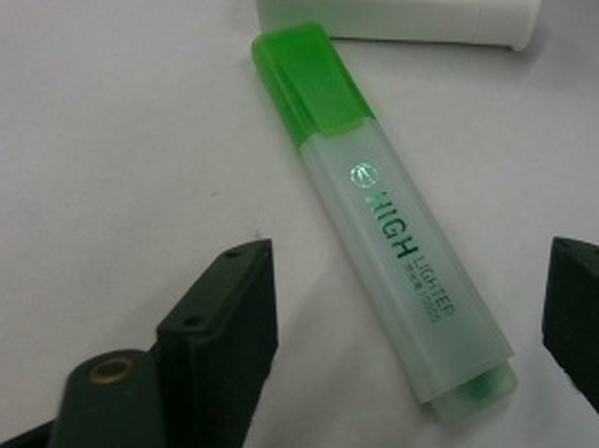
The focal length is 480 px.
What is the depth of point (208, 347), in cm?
6.4
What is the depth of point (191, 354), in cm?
6.4
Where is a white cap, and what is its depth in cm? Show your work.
Location: (416, 7)
Edges: (259, 12), (536, 12)
Size in the image = 536 - 259 = 277 px
Real size ≈ 8.7 cm
Depth = focal length * real size / size in the image = 480 * 8.7 / 277 = 15.1 cm
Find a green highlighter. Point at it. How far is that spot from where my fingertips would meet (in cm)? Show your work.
Where the fingertips would meet: at (414, 270), depth ≈ 11.4 cm
Green highlighter: at (454, 349), depth ≈ 11.1 cm
Forward = object depth - fingertip depth = 11.1 - 11.4 = -0.3 cm
Right of the fingertips ≈ 0.9 cm
Down from the fingertips ≈ 1.8 cm
Total distance = sqrt(forward^2 + right^2 + down^2) = sqrt((-0.3)^2 + 0.9^2 + 1.8^2) = 2.0 cm
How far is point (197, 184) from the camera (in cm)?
13.7
